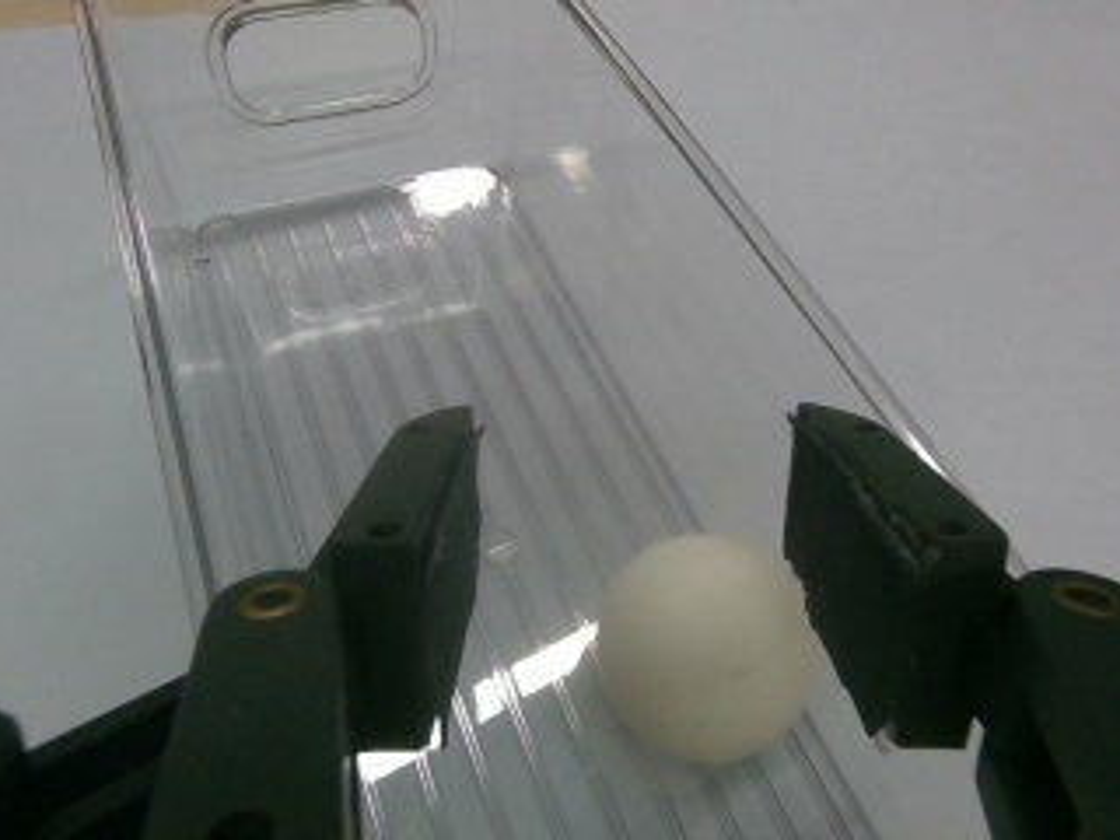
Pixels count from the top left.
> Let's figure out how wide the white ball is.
Roughly 1.4 in.
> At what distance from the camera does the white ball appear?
Roughly 4.4 in.
